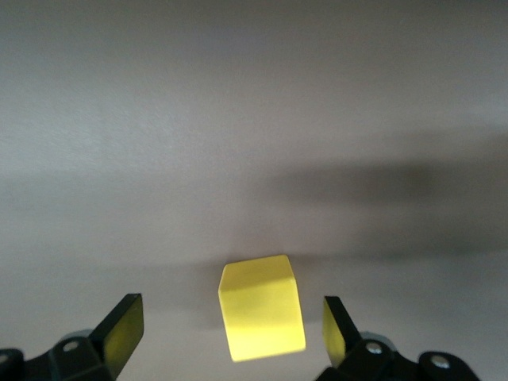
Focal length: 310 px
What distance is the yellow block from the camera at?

192 millimeters

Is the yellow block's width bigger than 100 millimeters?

no

